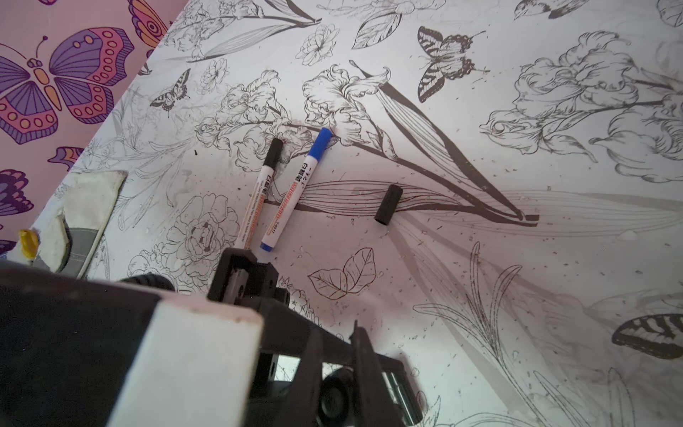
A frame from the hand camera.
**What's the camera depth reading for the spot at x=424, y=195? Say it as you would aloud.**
two hundred eighteen millimetres

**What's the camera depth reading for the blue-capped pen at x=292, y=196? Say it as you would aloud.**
two hundred forty-seven millimetres

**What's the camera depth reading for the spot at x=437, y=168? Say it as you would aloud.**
two hundred twenty-two millimetres

